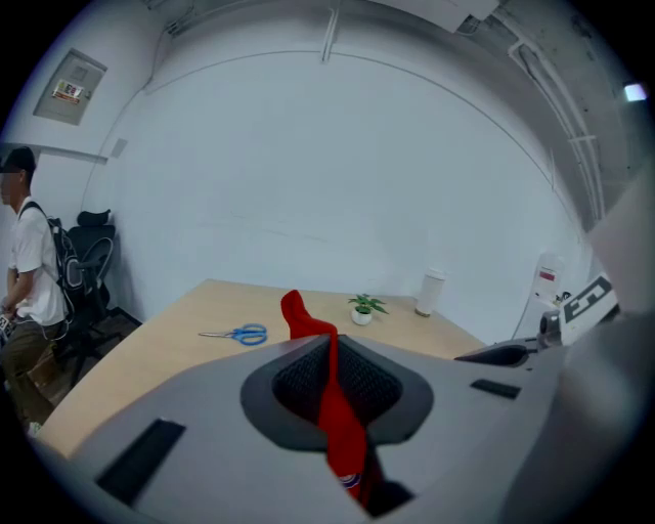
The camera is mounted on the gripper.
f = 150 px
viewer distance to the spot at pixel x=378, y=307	44 cm
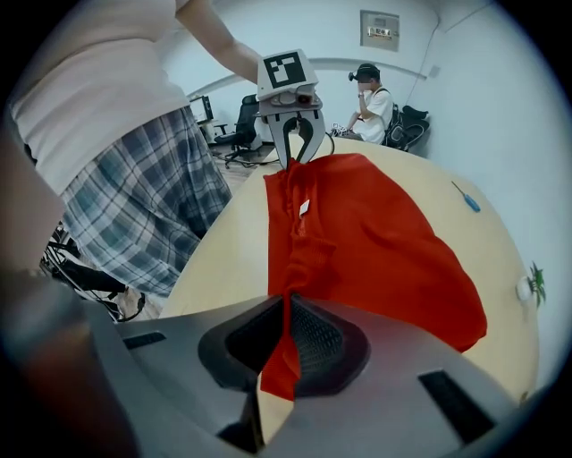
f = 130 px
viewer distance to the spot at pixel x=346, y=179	20 cm
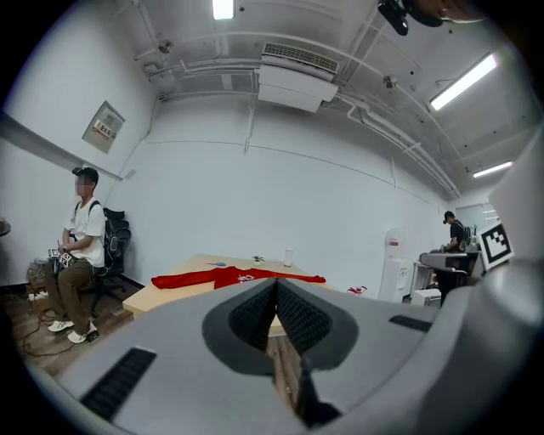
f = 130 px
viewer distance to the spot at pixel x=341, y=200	161 cm
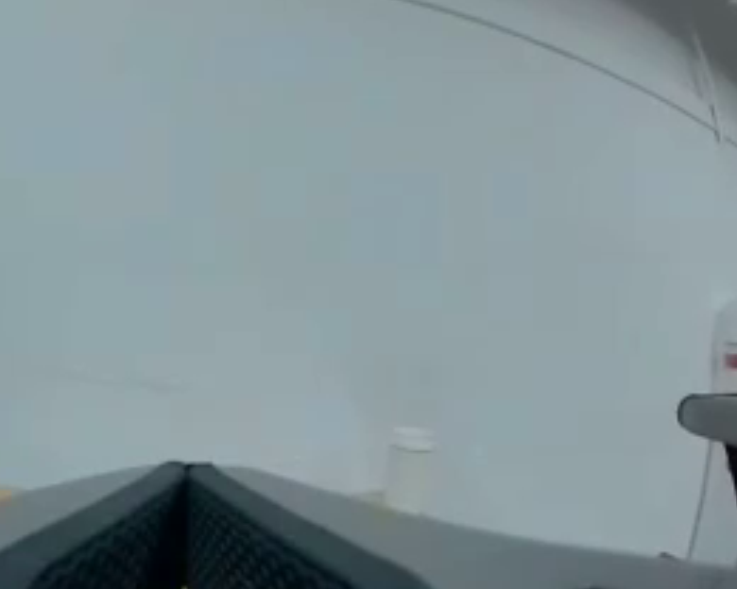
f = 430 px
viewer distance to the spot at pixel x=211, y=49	93 cm
